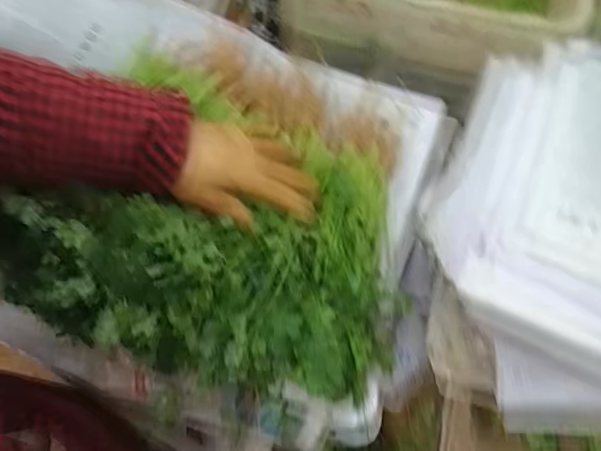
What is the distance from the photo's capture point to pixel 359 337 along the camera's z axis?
437 millimetres

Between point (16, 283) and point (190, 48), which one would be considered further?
point (190, 48)

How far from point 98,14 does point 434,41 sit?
0.668 metres

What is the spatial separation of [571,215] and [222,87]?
37.6cm

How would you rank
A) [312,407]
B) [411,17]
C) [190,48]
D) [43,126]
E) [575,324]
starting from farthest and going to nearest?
[411,17] > [190,48] > [312,407] > [575,324] > [43,126]

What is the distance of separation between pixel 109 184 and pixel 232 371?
19.5cm

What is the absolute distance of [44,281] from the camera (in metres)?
0.418

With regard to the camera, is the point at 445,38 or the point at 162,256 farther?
the point at 445,38

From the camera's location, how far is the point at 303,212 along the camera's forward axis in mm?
471

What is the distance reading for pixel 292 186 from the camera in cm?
47.6

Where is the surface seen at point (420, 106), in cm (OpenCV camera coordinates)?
(15.6, -15.5, 61.0)

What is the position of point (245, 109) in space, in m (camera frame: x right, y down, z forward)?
(-0.063, -0.131, 0.522)

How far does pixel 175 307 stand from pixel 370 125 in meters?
0.337

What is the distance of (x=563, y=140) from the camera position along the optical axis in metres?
0.466

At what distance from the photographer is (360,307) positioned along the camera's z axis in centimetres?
44.0

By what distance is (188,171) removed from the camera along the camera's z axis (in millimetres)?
429

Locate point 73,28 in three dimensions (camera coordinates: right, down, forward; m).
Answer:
(-0.250, -0.217, 0.498)

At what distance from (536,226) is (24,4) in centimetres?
55.8

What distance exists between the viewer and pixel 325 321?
41.8 cm

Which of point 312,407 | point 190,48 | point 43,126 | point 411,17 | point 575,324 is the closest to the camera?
point 43,126

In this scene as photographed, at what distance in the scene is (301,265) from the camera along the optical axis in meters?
0.450

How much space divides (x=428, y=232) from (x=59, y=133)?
0.357 m

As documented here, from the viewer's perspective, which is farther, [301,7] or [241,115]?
[301,7]
